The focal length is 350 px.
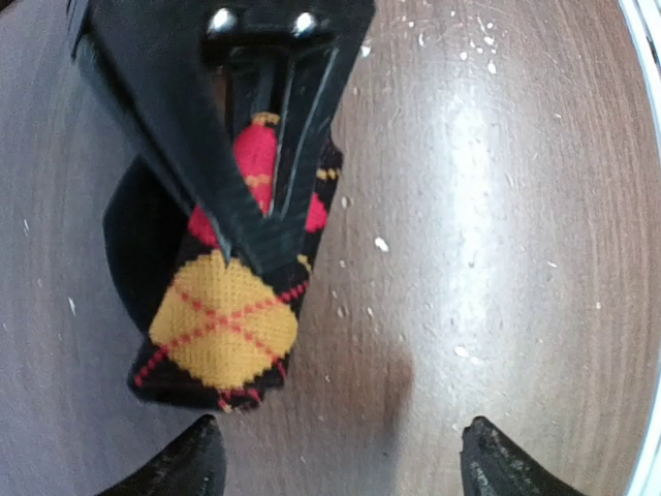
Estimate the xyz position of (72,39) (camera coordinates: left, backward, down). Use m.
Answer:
(0.131, -0.113, -0.108)

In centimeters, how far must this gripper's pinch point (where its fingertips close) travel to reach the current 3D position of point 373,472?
4.7

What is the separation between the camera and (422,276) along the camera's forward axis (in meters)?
0.12

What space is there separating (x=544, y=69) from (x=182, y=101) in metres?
0.15

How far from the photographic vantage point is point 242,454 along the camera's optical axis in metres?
0.12

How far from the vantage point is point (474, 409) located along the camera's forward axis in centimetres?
12.3

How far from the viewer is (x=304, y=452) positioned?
0.12m

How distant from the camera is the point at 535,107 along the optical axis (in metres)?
0.12

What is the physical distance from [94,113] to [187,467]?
142mm

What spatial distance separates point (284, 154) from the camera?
8.7cm

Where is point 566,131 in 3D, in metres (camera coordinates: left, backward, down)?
(-0.099, -0.122, -0.055)

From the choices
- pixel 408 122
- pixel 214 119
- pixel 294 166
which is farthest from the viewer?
pixel 408 122

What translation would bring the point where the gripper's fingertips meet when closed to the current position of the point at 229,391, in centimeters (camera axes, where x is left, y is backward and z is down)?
(2.8, 1.3, -2.0)

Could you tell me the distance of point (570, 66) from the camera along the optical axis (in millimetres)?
122

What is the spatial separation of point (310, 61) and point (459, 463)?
15.5 centimetres

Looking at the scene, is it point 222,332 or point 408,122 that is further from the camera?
point 408,122

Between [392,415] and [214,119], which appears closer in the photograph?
[214,119]

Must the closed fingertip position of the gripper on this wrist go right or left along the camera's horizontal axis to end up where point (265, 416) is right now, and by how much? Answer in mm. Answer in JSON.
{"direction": "left", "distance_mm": 29}

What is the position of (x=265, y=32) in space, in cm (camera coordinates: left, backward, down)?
(1.6, -6.5, -5.0)

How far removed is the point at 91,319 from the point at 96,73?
100 mm

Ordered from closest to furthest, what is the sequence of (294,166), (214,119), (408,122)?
(214,119)
(294,166)
(408,122)

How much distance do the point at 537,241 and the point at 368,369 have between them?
8.3 cm

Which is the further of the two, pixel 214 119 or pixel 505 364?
pixel 505 364

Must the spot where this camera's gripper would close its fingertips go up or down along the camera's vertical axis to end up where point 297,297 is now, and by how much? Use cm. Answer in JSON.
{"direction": "up", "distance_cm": 4.2}

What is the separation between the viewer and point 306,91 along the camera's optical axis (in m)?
0.08

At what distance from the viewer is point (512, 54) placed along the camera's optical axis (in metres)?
0.12

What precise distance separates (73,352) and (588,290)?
0.23 m
